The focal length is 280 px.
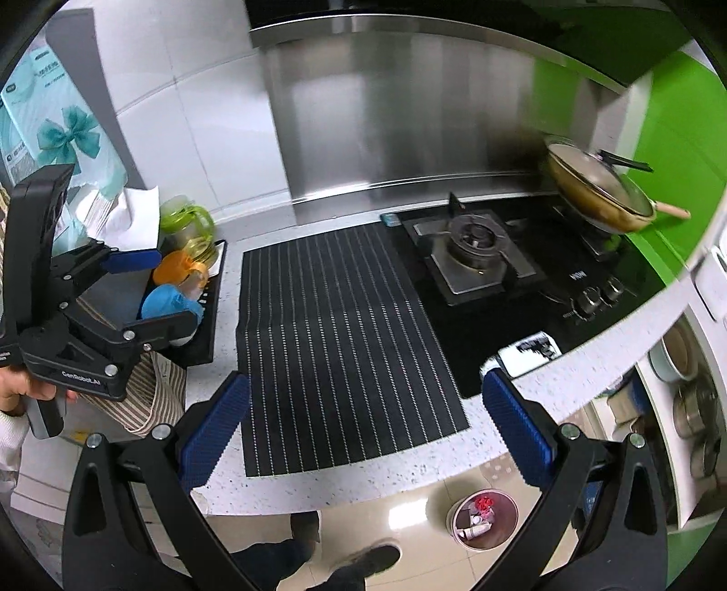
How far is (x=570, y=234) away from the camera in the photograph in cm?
53.9

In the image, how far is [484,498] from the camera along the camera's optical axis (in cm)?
71.1

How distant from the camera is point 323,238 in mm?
563

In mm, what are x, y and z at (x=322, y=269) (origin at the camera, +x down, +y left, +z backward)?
(-47, 76, -507)

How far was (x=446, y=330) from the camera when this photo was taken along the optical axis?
0.410 metres

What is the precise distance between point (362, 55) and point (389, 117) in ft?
0.463

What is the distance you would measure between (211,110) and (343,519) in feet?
4.187

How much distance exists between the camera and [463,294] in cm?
44.1

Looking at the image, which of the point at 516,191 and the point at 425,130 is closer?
the point at 425,130

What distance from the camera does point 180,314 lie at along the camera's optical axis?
5.71 inches

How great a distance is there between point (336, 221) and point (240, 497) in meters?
0.547

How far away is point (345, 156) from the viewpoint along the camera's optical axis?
51.1 centimetres

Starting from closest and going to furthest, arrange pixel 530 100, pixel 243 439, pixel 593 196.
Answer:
1. pixel 243 439
2. pixel 593 196
3. pixel 530 100

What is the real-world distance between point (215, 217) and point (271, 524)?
1.126m

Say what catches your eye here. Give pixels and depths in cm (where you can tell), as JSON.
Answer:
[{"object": "lidded frying pan", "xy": [595, 191]}, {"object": "small black-and-white packet", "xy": [530, 353], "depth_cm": 36.9}, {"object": "small round bin", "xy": [483, 519], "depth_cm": 67.8}, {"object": "gas hob", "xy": [477, 255], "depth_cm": 45.2}, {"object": "black tray", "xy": [207, 318]}, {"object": "green jug", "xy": [189, 230], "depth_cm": 47.4}]

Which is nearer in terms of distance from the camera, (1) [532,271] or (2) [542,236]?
(1) [532,271]

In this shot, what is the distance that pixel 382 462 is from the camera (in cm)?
30.2

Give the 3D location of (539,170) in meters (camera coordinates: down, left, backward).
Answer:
(-0.353, -0.497, -0.620)
